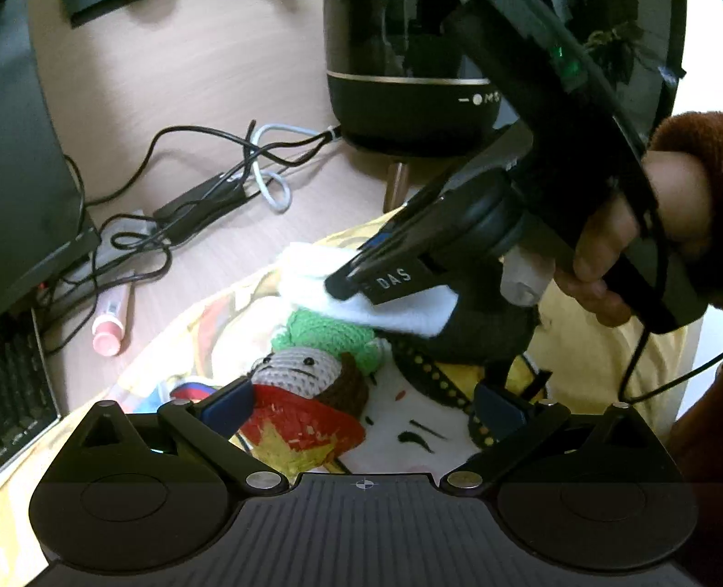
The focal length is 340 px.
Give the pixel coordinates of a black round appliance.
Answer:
(409, 88)

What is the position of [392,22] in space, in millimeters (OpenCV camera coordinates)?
(28, -247, 240)

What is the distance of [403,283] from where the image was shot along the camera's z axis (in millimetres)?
130

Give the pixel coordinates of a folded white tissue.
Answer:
[391,307]

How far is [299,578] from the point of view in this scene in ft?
0.116

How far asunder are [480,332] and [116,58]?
0.463 meters

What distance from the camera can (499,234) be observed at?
0.329 ft

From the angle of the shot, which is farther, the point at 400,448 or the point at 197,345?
the point at 197,345

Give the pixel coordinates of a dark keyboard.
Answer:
[20, 390]

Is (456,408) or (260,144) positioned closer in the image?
(456,408)

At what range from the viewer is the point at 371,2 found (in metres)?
0.231

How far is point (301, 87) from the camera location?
420 mm

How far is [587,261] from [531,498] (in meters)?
0.097

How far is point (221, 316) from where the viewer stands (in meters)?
0.276

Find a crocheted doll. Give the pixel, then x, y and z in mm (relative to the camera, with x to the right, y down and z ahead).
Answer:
(308, 367), at (-27, 38, 171)

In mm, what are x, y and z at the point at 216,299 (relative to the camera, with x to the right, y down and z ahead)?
(-129, 5, 288)

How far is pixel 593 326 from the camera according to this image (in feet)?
0.794

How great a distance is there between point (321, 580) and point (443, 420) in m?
0.184

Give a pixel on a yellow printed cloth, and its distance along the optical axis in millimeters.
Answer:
(606,362), 217 millimeters

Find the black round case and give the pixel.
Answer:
(482,337)

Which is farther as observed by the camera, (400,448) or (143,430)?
(400,448)

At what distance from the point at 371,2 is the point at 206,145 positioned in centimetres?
27.9

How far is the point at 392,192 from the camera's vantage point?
360mm
